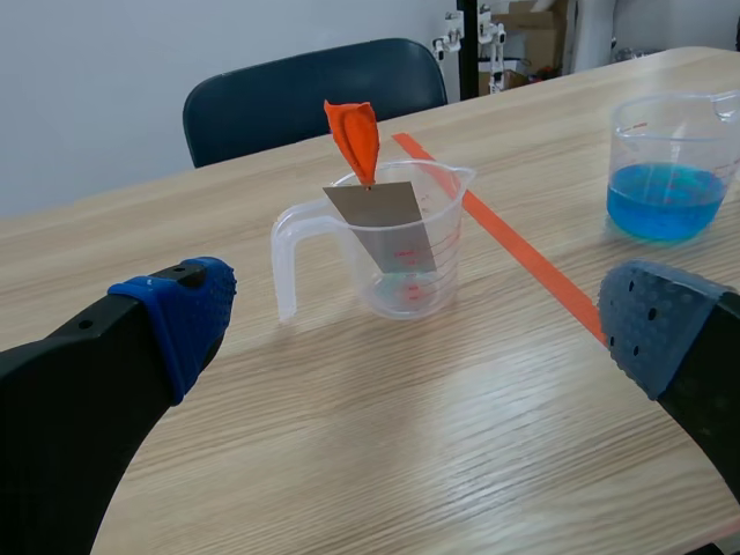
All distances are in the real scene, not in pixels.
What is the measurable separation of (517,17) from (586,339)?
2.484 m

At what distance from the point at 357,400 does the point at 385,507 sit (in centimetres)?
6.8

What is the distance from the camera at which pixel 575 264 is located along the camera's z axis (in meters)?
0.346

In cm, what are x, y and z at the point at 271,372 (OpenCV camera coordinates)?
(-6.8, 5.8, 30.2)

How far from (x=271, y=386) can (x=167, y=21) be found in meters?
1.065

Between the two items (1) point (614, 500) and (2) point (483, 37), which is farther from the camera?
(2) point (483, 37)

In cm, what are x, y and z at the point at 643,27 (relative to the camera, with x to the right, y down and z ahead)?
(131.1, -126.0, 218.9)

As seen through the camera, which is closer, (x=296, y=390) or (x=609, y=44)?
(x=296, y=390)

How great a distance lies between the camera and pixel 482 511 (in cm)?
21.3

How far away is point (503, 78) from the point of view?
6.667 feet

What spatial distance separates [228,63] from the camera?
118.2cm

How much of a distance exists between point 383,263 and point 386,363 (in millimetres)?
67

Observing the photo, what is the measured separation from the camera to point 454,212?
270 millimetres

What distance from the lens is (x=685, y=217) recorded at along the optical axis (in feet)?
1.088

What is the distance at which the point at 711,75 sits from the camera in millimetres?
619

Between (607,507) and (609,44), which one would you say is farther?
(609,44)

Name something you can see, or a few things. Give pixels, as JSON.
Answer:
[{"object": "clear cup", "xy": [399, 237]}]

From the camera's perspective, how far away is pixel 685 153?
0.298 metres
